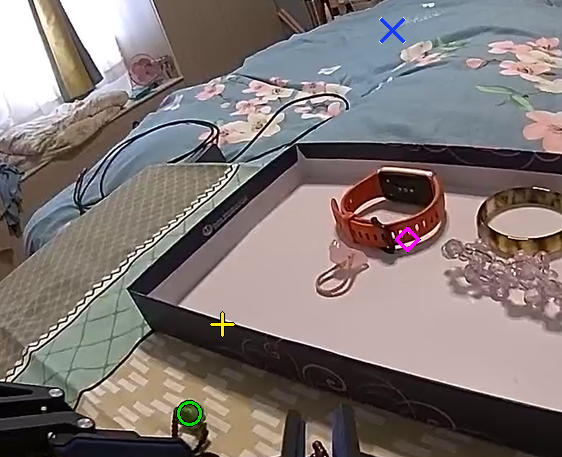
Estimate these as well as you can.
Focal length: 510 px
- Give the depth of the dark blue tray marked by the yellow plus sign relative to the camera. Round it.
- It's roughly 24 cm from the lens.
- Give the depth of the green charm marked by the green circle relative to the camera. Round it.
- Roughly 22 cm from the viewpoint.
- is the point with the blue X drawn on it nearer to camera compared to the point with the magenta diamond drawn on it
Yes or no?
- No
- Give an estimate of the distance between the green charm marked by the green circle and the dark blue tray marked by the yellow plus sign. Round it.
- Around 5 cm.
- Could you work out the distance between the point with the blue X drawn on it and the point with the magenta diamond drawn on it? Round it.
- My estimate is 95 cm.
